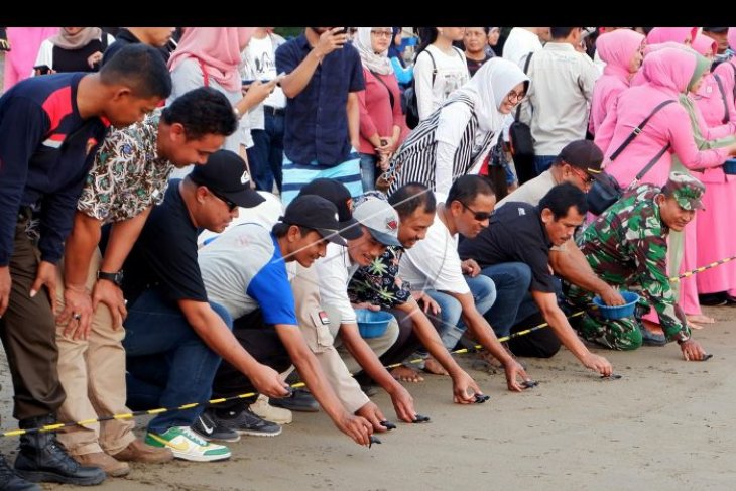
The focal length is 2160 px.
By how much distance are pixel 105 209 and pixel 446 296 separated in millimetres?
3299

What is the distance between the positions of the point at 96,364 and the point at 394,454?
4.06 feet

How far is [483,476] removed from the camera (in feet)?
23.8

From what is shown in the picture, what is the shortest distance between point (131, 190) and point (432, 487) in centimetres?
135

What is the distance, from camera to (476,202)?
995 centimetres

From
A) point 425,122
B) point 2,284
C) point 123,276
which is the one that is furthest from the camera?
point 425,122

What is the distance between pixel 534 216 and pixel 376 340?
199 cm

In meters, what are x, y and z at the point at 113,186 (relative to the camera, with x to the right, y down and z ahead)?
(-0.80, -0.19, 6.80)

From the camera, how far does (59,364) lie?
6655 millimetres

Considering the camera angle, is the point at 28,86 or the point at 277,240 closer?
the point at 28,86

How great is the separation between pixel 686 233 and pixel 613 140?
92 cm

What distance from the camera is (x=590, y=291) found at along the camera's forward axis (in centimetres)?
1169

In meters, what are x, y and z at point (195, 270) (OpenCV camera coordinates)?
(-0.57, 0.08, 7.15)

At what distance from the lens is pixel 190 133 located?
670cm

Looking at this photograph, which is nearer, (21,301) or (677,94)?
(21,301)

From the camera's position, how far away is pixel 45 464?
644cm

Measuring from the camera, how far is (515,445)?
808 centimetres

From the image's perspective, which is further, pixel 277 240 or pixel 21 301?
pixel 277 240

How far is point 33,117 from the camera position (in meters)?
5.94

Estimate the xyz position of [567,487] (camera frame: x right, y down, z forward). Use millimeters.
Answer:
(651, 791, 7074)

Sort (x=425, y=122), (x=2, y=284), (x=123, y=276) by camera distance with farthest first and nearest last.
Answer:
(x=425, y=122), (x=123, y=276), (x=2, y=284)

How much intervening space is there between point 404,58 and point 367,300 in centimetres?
944

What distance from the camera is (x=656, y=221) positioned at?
11.4 meters
